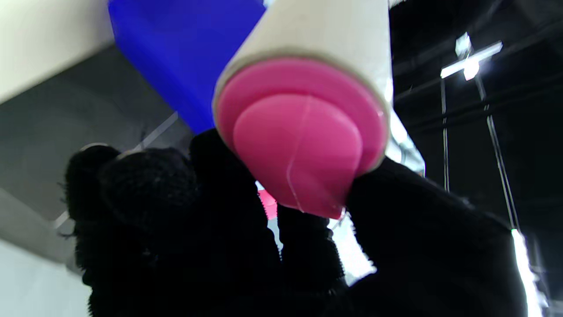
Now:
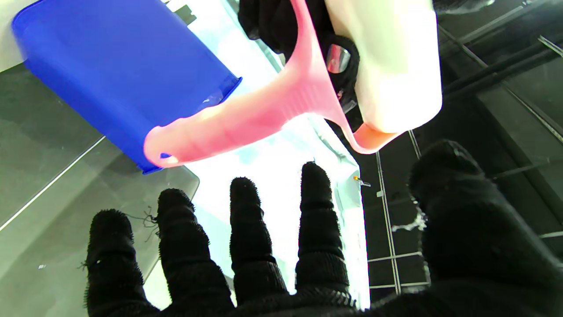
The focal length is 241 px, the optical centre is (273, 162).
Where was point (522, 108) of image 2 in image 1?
out of view
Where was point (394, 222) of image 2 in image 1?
hidden
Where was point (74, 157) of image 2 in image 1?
[151, 132]
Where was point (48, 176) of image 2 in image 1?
[130, 148]
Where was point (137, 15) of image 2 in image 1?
out of view
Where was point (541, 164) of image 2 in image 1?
out of view
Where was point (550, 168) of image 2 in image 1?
out of view
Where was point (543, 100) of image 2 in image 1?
out of view
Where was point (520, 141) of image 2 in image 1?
out of view
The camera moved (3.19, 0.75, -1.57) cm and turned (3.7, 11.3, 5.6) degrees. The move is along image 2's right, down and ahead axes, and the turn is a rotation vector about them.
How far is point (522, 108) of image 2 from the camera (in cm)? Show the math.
In image 1: out of view, so can't triangulate
Depth by eye ≈ 300.3 cm
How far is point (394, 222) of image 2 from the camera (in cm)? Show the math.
In image 1: hidden, so can't triangulate
Depth by eye ≈ 263.6 cm
